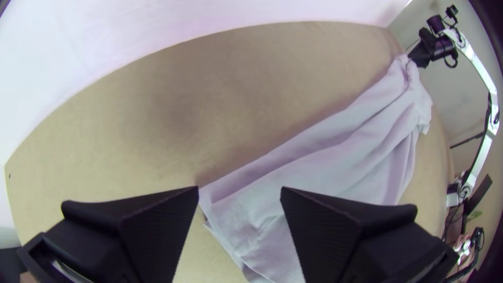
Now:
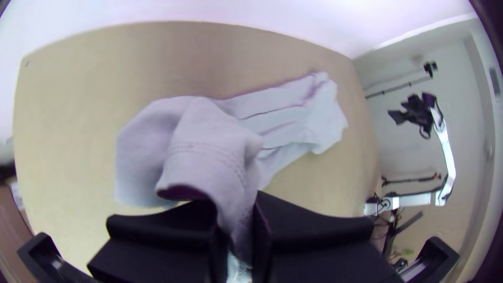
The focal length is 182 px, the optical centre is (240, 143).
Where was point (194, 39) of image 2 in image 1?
[215, 66]
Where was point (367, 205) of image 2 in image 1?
[448, 196]
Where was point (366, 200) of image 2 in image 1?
[446, 190]
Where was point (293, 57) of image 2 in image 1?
[352, 49]
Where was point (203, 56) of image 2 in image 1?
[243, 91]
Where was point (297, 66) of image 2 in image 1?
[361, 59]
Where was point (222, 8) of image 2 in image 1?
[239, 4]
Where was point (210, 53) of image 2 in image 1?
[251, 81]
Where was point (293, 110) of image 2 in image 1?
[387, 132]
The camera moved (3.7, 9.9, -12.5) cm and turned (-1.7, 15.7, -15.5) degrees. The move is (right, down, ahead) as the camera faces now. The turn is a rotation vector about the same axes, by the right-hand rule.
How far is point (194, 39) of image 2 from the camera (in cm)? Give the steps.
Same point in image 1: (215, 66)
Lens distortion: too large to triangulate
Estimated depth ≈ 30.1 cm
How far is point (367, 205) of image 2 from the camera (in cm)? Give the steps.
Same point in image 1: (448, 196)
Lens distortion: too large to triangulate
Estimated depth ≈ 58.6 cm
